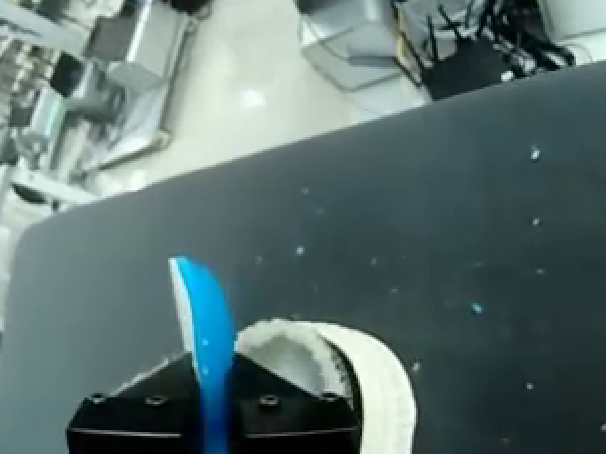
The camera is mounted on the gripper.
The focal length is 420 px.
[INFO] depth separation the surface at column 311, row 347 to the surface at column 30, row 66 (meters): 2.870
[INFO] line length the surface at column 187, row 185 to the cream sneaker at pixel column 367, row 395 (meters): 0.218
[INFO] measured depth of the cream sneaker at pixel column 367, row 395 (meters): 0.137
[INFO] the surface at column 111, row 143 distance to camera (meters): 1.967
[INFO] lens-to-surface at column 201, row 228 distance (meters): 0.277
